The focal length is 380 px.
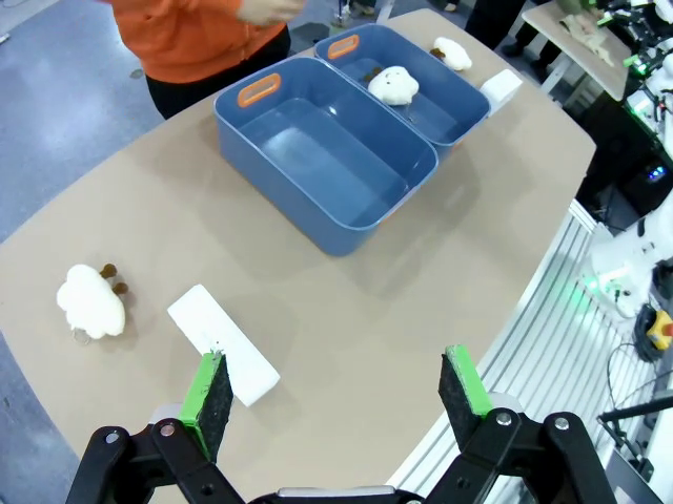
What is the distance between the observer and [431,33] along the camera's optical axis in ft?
2.716

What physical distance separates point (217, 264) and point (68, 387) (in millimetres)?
253

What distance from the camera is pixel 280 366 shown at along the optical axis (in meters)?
0.437

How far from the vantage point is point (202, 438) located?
0.316 ft

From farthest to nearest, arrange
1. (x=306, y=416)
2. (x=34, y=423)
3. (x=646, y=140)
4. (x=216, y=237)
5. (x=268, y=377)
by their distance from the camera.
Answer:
(x=646, y=140) > (x=34, y=423) > (x=216, y=237) > (x=306, y=416) > (x=268, y=377)

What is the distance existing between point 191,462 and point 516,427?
0.276 feet

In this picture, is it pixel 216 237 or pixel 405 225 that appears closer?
pixel 216 237

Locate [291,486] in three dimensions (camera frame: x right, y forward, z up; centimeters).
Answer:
(-5.1, 38.0, -26.2)

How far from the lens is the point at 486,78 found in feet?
2.597

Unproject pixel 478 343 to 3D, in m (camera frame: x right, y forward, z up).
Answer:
(0.202, 0.505, -0.122)

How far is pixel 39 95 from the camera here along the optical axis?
153.8 cm

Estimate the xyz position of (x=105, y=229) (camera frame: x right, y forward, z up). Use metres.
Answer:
(-0.313, 0.453, 0.039)

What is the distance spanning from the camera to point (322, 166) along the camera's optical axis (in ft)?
1.837

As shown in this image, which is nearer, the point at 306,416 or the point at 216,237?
the point at 306,416

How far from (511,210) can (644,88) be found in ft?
4.705

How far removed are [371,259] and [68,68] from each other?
7.458ft

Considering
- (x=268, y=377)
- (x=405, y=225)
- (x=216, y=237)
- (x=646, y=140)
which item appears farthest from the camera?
(x=646, y=140)

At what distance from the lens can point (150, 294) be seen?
0.436 metres

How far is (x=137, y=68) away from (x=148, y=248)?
1854 millimetres

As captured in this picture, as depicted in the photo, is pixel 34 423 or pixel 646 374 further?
pixel 34 423

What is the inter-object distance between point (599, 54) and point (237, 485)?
2.193 metres

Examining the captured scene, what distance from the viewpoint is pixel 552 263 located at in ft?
2.589

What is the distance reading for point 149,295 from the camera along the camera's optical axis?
1.427 ft
